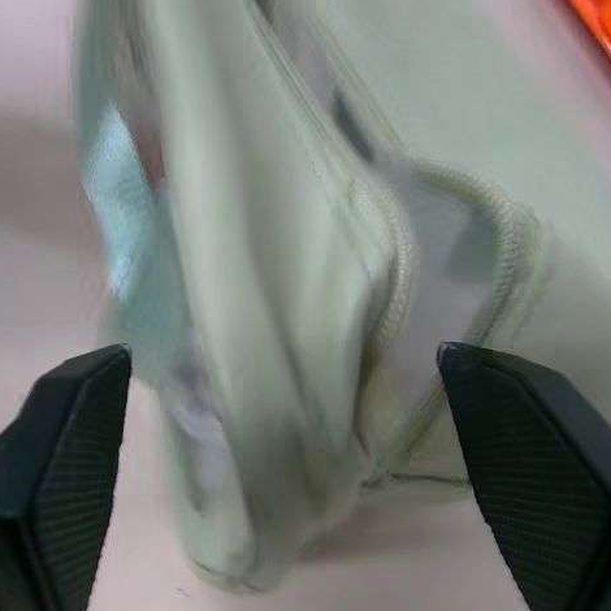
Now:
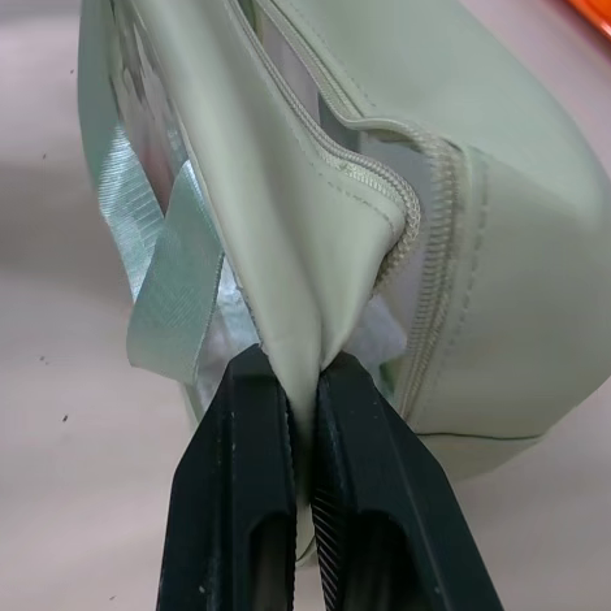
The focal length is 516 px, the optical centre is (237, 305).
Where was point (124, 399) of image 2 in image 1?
hidden
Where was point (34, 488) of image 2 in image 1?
out of view
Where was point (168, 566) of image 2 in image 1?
on the gripper
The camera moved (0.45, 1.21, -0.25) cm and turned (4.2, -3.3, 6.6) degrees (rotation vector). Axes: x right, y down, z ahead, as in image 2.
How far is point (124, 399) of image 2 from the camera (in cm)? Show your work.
Same point in image 1: hidden, so can't triangulate
Depth ≈ 21.7 cm
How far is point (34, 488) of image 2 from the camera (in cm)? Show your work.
Same point in image 1: out of view, so can't triangulate
Depth ≈ 20.1 cm
